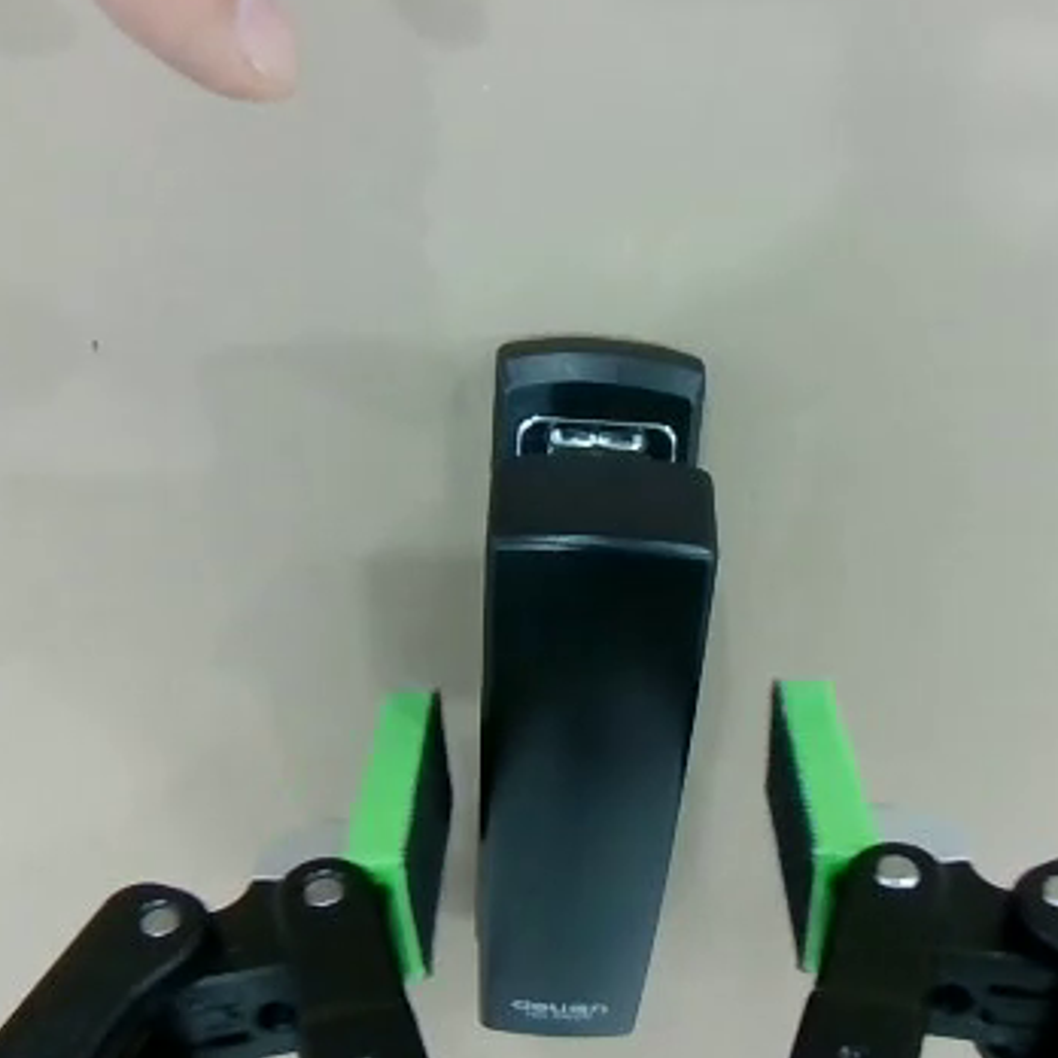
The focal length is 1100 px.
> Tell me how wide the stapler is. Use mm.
27 mm
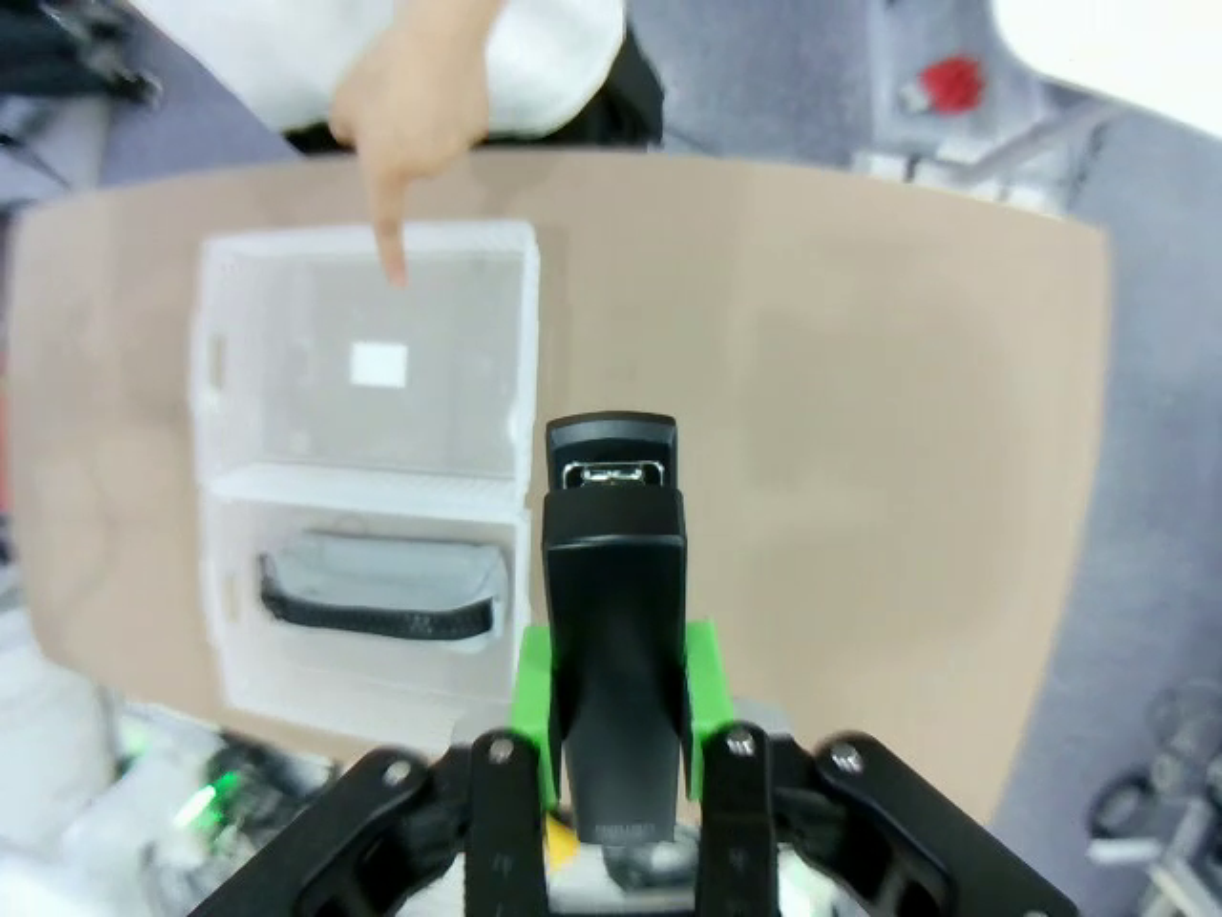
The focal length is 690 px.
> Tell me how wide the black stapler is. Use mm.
24 mm
